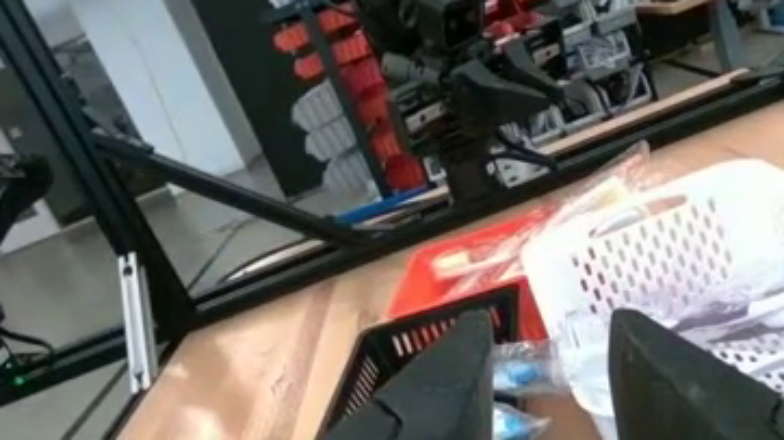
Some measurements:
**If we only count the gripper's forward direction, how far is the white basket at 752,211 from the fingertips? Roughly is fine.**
The white basket at 752,211 is 29 cm ahead.

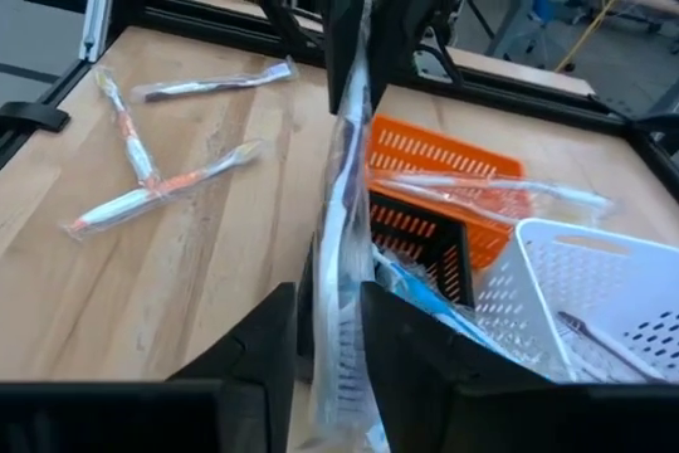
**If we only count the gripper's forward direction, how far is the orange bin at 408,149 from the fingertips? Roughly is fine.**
The orange bin at 408,149 is 30 cm ahead.

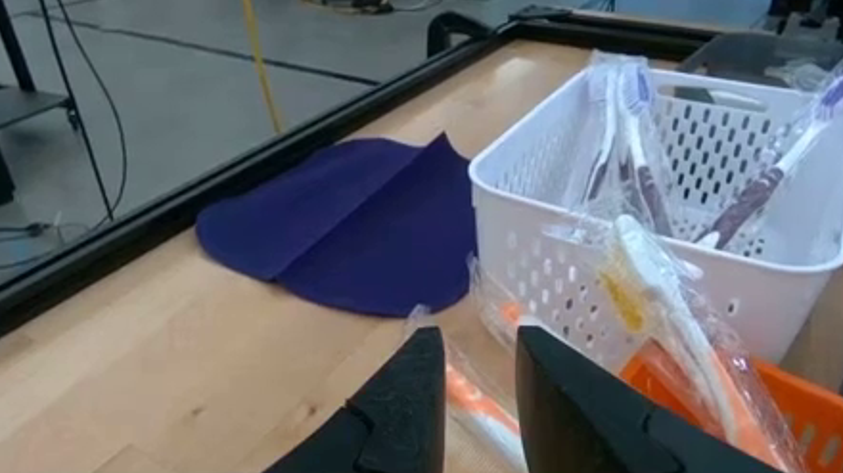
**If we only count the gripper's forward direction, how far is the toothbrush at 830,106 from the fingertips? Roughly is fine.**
The toothbrush at 830,106 is 21 cm ahead.

